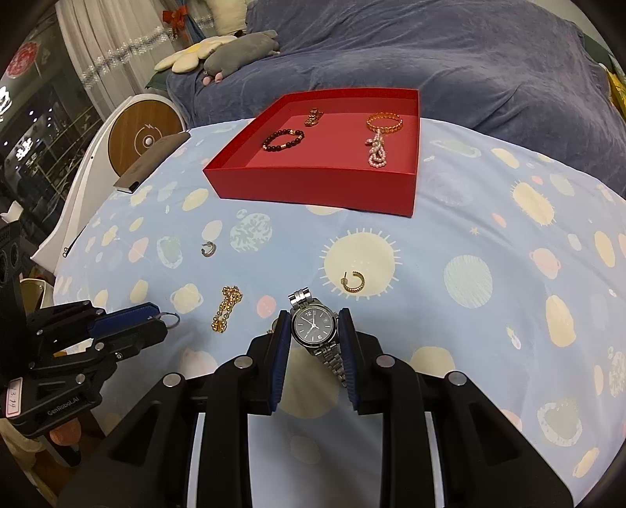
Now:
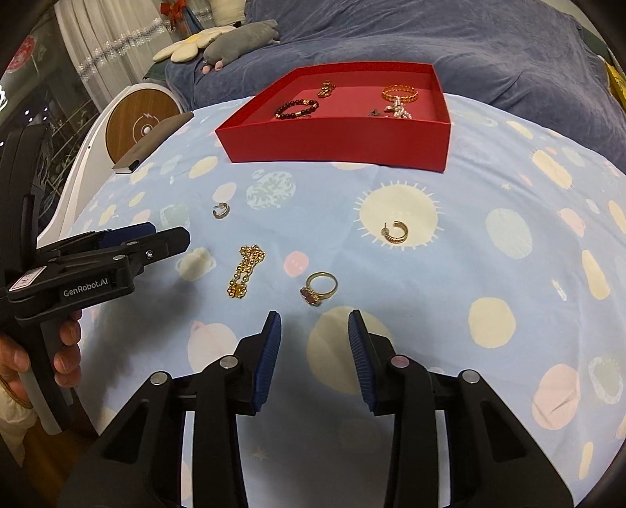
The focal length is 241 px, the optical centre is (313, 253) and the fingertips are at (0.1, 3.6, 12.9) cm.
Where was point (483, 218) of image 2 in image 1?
[443, 266]
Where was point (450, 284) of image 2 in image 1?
[396, 333]
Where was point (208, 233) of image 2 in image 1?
[197, 270]
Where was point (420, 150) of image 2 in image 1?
[388, 197]
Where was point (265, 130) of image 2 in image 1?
[248, 173]
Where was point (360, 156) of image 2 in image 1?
[334, 201]
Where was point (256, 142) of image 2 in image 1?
[240, 184]
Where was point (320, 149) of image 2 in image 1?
[298, 193]
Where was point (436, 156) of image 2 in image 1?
[403, 203]
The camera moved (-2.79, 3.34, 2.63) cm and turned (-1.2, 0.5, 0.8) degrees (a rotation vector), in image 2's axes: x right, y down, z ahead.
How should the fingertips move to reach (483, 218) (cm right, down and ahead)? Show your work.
In image 1: (443, 266)
Lens distortion: too large to triangulate
Estimated depth ~ 15.3 cm
Right of the camera ~ 13.3 cm
Down from the camera ~ -2.7 cm
Offset = (right, down, depth) - fingertips = (13.3, -2.7, 15.3) - (0.1, 3.6, 12.9) = (13.2, -6.3, 2.4) cm
If I closed now, would that point be between the fingertips? no
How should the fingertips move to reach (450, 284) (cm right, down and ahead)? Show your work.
In image 1: (396, 333)
Lens distortion: too large to triangulate
Estimated depth ~ 13.4 cm
Right of the camera ~ 8.6 cm
Down from the camera ~ 1.9 cm
Offset = (right, down, depth) - fingertips = (8.6, 1.9, 13.4) - (0.1, 3.6, 12.9) = (8.5, -1.7, 0.5) cm
If I closed now, would that point be between the fingertips? no
